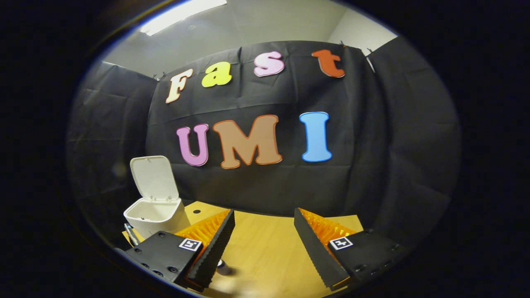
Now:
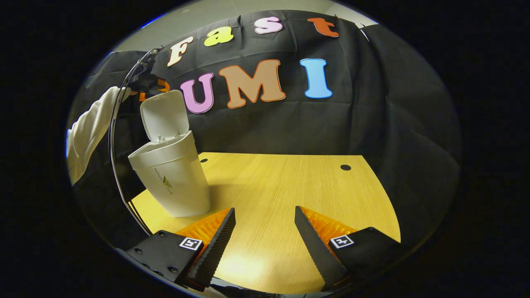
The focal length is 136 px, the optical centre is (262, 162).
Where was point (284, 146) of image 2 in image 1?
[277, 209]
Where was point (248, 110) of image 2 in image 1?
[243, 171]
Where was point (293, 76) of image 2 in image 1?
[291, 135]
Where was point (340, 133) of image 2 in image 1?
[337, 196]
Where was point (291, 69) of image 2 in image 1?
[290, 125]
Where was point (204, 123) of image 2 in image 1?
[199, 177]
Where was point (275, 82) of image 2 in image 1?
[272, 143]
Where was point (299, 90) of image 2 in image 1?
[297, 152]
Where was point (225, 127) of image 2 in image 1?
[219, 184]
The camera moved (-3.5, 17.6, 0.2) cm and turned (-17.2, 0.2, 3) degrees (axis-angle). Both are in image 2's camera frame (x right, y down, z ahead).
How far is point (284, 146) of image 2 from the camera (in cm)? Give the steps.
Same point in image 1: (277, 209)
Lens distortion: too large to triangulate
Depth by eye ≈ 78.6 cm
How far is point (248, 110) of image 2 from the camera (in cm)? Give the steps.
Same point in image 1: (243, 171)
Lens distortion: too large to triangulate
Depth by eye ≈ 72.3 cm
